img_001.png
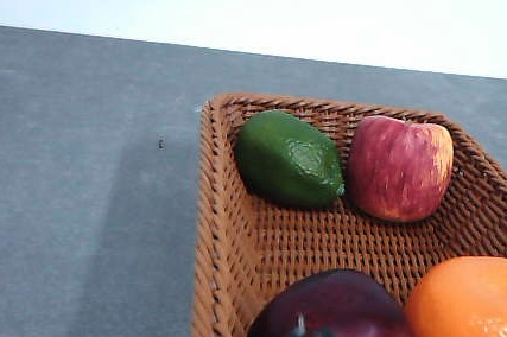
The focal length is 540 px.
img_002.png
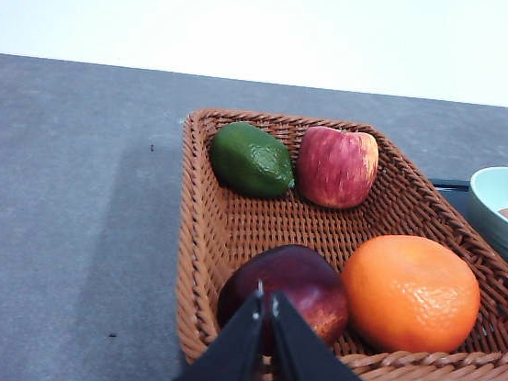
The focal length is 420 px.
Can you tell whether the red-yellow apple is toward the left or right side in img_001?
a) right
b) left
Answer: a
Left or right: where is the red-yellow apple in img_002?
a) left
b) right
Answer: b
